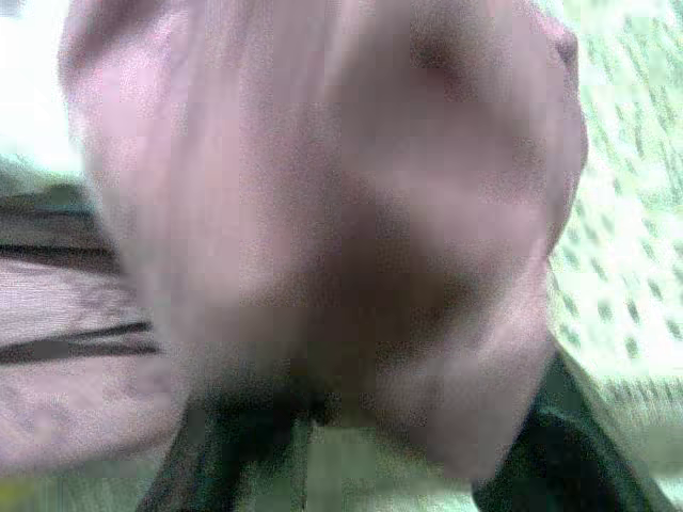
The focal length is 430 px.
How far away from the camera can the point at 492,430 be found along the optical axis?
6.0 cm

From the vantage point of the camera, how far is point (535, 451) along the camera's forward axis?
6.2cm

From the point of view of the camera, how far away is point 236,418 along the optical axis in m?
0.06

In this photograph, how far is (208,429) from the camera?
0.204 feet

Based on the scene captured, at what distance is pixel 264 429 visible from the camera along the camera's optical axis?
0.206 ft

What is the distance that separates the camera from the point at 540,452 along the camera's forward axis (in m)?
0.06

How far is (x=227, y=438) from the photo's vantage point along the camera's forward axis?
6.2 cm

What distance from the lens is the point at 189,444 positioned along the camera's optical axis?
0.201 ft

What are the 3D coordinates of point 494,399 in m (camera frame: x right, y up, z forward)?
(0.020, -0.019, 0.057)

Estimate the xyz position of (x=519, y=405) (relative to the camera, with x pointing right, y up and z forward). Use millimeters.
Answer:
(24, -21, 59)

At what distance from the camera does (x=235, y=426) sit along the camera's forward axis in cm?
6.2

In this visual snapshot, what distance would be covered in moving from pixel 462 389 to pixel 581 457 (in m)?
0.02

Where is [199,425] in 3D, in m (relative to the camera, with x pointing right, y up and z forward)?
(-0.020, -0.025, 0.063)
